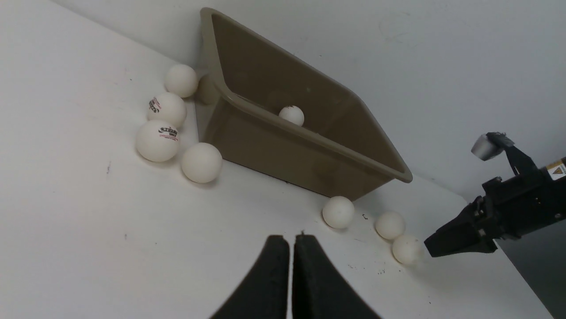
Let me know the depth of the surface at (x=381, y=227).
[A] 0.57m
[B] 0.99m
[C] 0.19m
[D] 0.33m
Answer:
[A]
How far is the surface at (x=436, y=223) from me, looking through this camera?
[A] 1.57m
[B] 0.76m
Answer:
[B]
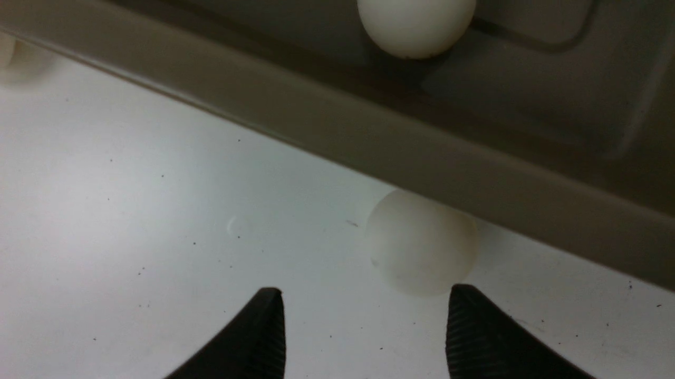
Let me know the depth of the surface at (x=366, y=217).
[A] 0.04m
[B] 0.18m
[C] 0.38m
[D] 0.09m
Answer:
[B]
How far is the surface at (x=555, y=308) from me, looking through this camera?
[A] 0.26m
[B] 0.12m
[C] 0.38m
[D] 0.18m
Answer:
[D]
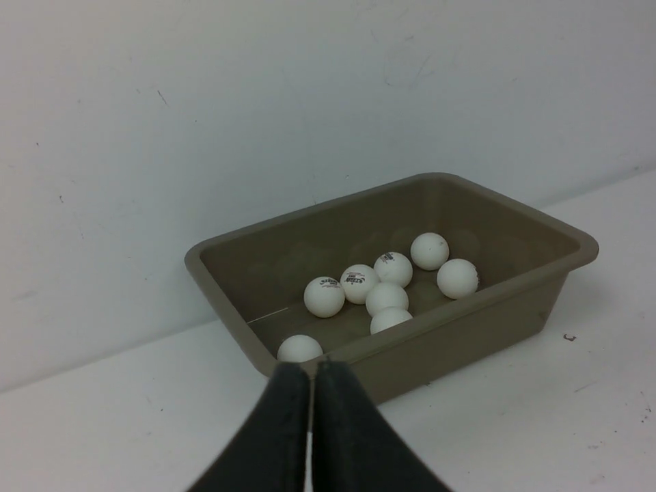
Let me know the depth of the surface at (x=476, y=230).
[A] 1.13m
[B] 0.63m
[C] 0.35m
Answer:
[B]
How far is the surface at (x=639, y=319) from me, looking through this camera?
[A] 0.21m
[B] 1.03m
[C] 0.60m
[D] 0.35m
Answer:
[C]
